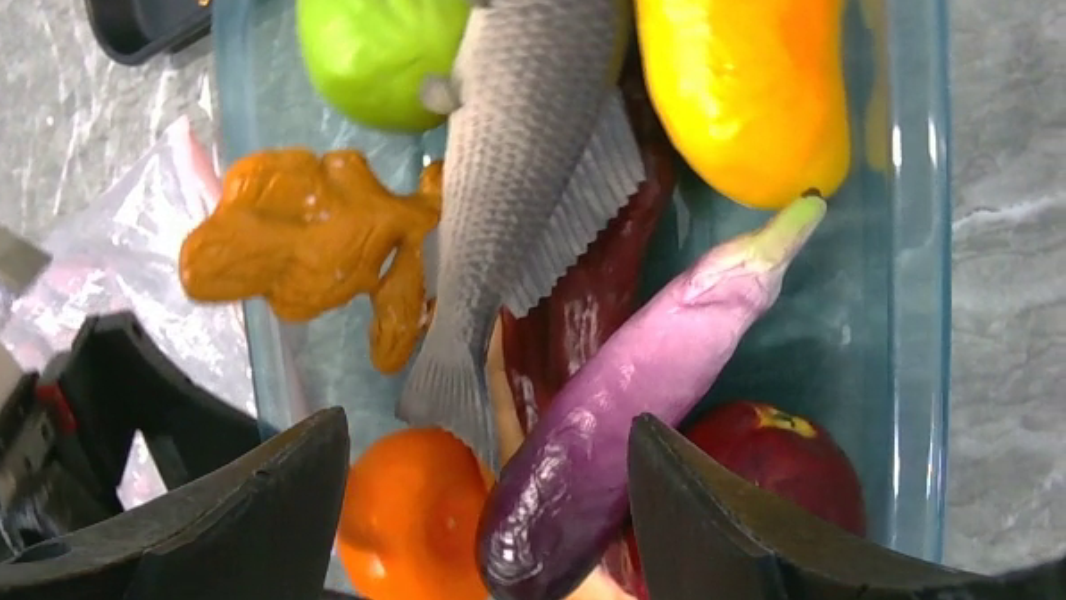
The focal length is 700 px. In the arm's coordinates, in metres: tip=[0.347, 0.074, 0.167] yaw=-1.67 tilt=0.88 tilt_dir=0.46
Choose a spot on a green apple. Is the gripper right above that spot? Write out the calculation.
Green apple: at (384, 18)
Going straight down, the gripper lands at: (643, 359)
Gap right in the image ≈ -0.095 m
Gap up in the image ≈ 0.114 m
Image right, in the arm's axes = (cos(yaw), sin(yaw)) = (cos(-1.67), sin(-1.67)) = (-0.099, -0.995)
Image up, in the arm's axes = (-sin(yaw), cos(yaw)) = (0.995, -0.099)
Move = gap right × image right + gap up × image up = -0.095 × (-0.099, -0.995) + 0.114 × (0.995, -0.099) = (0.123, 0.083) m
Goal = tip + move = (0.347, 0.074) + (0.123, 0.083) = (0.470, 0.157) m
Length of the move = √(0.123² + 0.083²) = 0.148 m
Lined up (within 0.02 m)? 0.148 ≥ 0.02, so no
